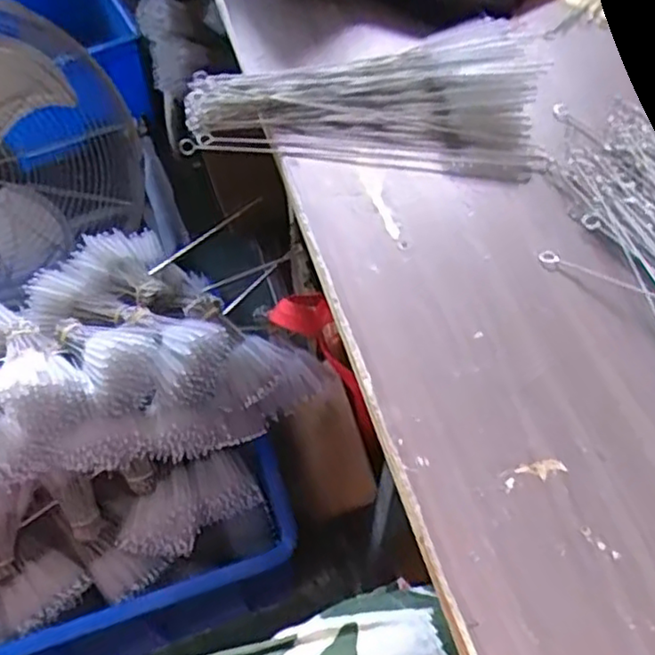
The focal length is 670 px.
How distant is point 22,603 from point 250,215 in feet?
2.29

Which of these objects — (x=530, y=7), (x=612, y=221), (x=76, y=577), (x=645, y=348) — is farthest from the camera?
(x=76, y=577)

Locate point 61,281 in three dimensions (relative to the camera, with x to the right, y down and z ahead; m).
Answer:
(-0.307, -0.053, 0.776)

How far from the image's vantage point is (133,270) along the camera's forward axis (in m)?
0.82

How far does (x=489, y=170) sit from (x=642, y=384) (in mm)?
171

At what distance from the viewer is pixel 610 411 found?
13.92 inches

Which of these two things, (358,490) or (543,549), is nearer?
(543,549)

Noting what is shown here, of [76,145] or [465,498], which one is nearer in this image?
[465,498]

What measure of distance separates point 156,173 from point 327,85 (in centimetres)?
65.2

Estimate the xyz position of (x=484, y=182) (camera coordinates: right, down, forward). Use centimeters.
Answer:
(10.4, -9.6, 44.5)

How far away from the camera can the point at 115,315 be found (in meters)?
0.76

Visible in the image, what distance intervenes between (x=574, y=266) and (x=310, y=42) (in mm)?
284

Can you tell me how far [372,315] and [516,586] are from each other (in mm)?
159

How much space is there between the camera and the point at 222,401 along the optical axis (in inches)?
28.75

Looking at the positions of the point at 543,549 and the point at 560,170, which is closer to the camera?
the point at 543,549

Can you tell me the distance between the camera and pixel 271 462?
0.79m

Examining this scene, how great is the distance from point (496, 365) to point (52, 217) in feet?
2.70

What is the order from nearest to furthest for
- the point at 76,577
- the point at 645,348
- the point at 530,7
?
the point at 645,348 < the point at 530,7 < the point at 76,577

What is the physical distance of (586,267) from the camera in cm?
40.0

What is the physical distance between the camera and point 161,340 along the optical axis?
70.5cm

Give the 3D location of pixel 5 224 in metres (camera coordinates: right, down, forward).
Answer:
(-0.482, -0.154, 1.005)

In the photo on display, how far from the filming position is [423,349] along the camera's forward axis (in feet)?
1.22

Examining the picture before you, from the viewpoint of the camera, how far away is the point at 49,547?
0.74 metres
